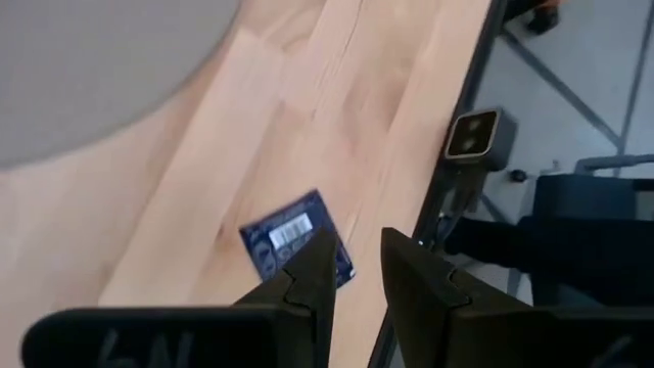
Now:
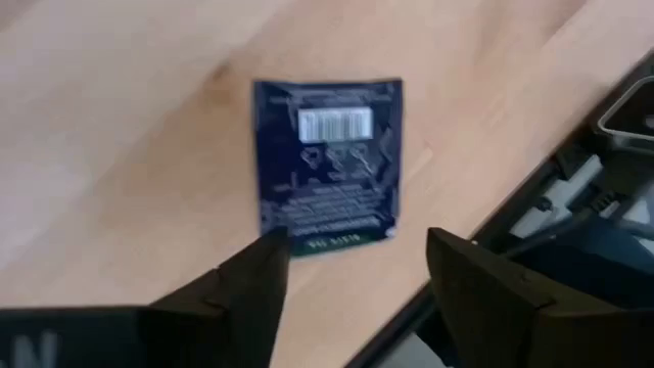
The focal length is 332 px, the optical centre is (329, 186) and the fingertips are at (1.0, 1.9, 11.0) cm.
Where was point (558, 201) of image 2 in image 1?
[445, 209]
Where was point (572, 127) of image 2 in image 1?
[435, 160]
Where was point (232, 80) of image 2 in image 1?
[227, 234]
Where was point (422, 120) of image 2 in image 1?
[339, 202]
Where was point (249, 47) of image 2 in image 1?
[230, 211]
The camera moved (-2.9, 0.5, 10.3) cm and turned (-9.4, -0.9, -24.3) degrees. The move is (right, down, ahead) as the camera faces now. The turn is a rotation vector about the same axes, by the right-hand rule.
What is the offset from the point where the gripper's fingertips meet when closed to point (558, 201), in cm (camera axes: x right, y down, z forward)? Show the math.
In image 1: (445, 209)
Lens distortion: small
Without the rotation = (445, 209) rotated by (9.4, 0.9, 24.3) degrees = (441, 203)
Parallax in x = 441 − 558 = -117 px
Pixels from centre = 441 − 329 = 112 px
Depth = (focal length × move right − pixels from centre × move ahead) / parallax = (332 × (-2.9) − 112 × 10.3) / (-117) = (-962.8 − 1153.6) / (-117) = -2116.4 / (-117) = 18.1 cm
Right of the camera ≈ 12.7 cm
Down from the camera ≈ 0.8 cm
From the fingertips = (right, down, depth) − fingertips = (12.7, 0.8, 18.1) − (1.0, 1.9, 11.0) = (11.7, -1.1, 7.1) cm
Would closing now pinch that exact spot? no
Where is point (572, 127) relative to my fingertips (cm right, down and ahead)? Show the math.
In image 1: (435, 160)
Lens distortion: small
Without the rotation = (435, 160) rotated by (9.4, 0.9, 24.3) degrees = (455, 154)
Parallax in x = 455 − 572 = -117 px
Pixels from centre = 455 − 329 = 126 px
Depth = (focal length × move right − pixels from centre × move ahead) / parallax = (332 × (-2.9) − 126 × 10.3) / (-117) = (-962.8 − 1297.8) / (-117) = -2260.6 / (-117) = 19.3 cm
Right of the camera ≈ 14.3 cm
Down from the camera ≈ -3.5 cm
From the fingertips = (right, down, depth) − fingertips = (14.3, -3.5, 19.3) − (1.0, 1.9, 11.0) = (13.3, -5.4, 8.3) cm
Would closing now pinch that exact spot? no
